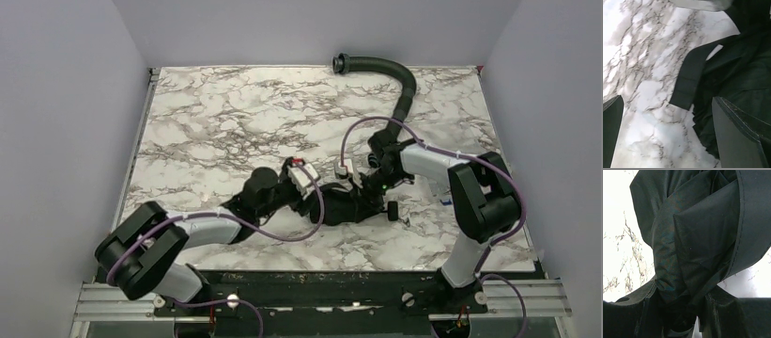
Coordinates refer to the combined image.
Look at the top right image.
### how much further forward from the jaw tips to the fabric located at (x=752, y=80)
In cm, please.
2.9 centimeters

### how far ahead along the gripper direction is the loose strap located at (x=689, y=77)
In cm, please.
3.8 centimeters

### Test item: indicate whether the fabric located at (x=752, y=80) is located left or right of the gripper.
Right

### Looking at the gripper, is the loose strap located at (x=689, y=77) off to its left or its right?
Right

